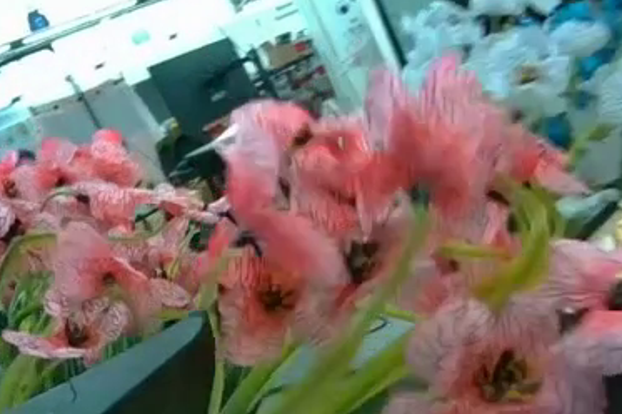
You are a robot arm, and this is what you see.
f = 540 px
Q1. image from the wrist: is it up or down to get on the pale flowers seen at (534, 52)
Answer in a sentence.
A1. It's up.

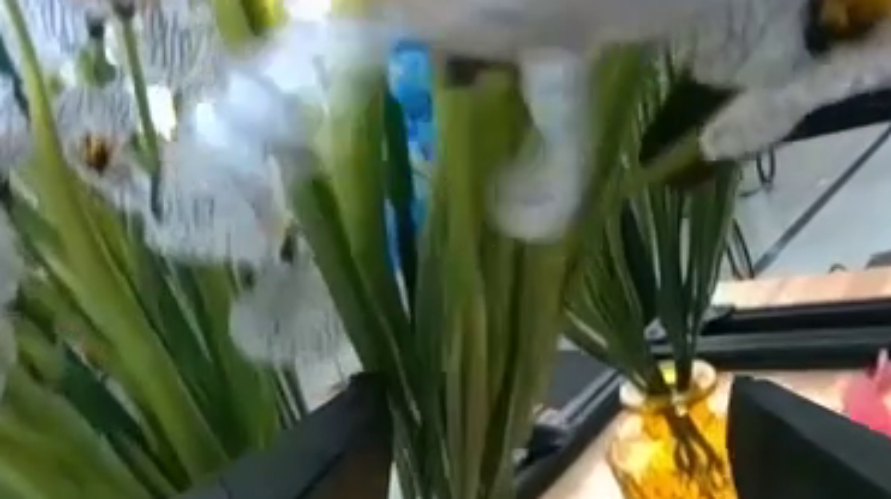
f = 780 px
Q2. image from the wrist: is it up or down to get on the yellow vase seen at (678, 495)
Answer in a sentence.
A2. It's down.

